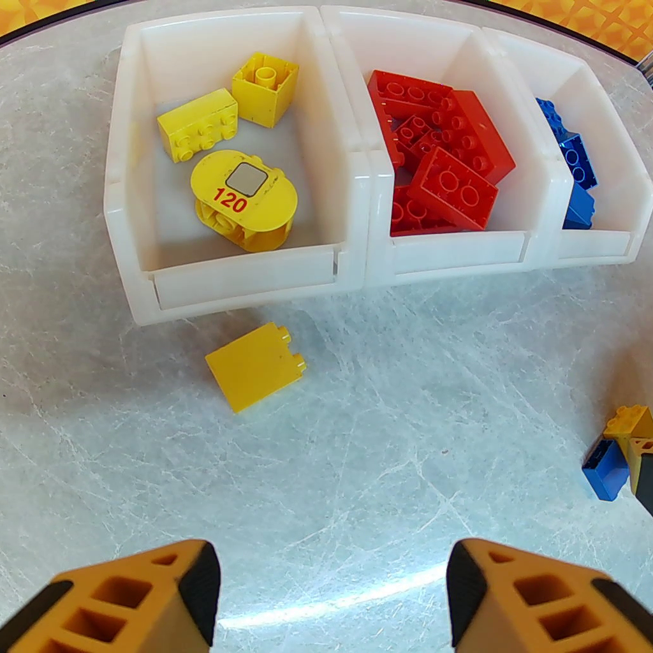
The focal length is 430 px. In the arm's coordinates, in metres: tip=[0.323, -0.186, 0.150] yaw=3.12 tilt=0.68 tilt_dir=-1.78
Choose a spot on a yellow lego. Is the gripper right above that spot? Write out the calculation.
Yellow lego: at (255, 366)
Spot straight below the gripper: (261, 475)
Error right in the picture: about -0.005 m
Error up in the picture: about 0.056 m
Picture right, in the arm's axes = (cos(yaw), sin(yaw)) = (cos(3.12), sin(3.12)) = (-1.000, 0.022)
Picture up, in the arm's axes = (-sin(yaw), cos(yaw)) = (-0.022, -1.000)
Move = error right * picture right + error up * picture up = -0.005 * (-1.000, 0.022) + 0.056 * (-0.022, -1.000) = (0.004, -0.056) m
Target = tip + move = (0.323, -0.186) + (0.004, -0.056) = (0.327, -0.242) m
Length of the move = sqrt(0.004^2 + (-0.056)^2) = 0.056 m
Lined up (within 0.02 m)? 0.056 >= 0.02, so no
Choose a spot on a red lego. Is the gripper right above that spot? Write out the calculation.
Red lego: at (447, 187)
Spot straight below the gripper: (261, 475)
Error right in the picture: about 0.101 m
Error up in the picture: about 0.161 m
Picture right, in the arm's axes = (cos(yaw), sin(yaw)) = (cos(3.12), sin(3.12)) = (-1.000, 0.022)
Picture up, in the arm's axes = (-sin(yaw), cos(yaw)) = (-0.022, -1.000)
Move = error right * picture right + error up * picture up = 0.101 * (-1.000, 0.022) + 0.161 * (-0.022, -1.000) = (-0.105, -0.159) m
Target = tip + move = (0.323, -0.186) + (-0.105, -0.159) = (0.218, -0.345) m
Length of the move = sqrt((-0.105)^2 + (-0.159)^2) = 0.191 m
Lined up (within 0.02 m)? 0.191 >= 0.02, so no
